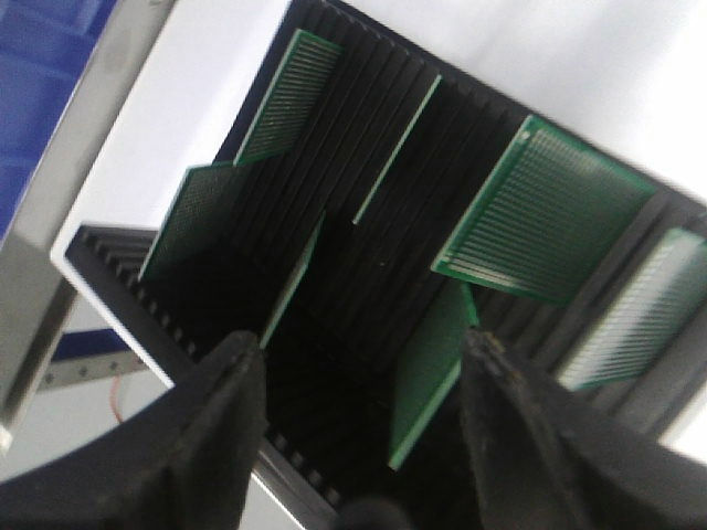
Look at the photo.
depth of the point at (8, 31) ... 312mm
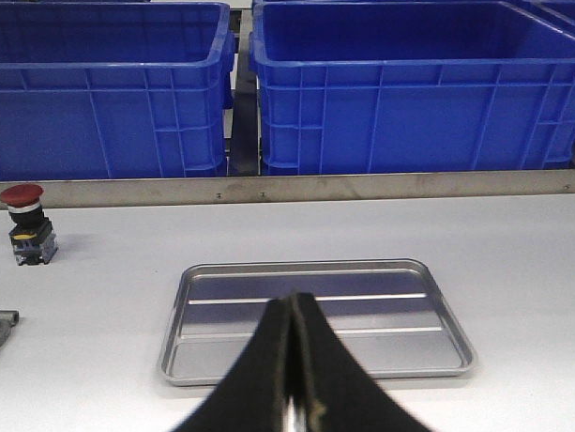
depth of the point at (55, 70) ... 504mm
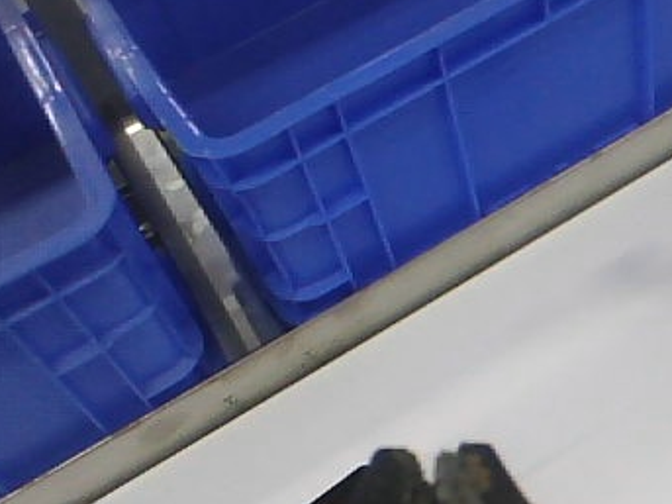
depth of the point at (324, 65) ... 769mm
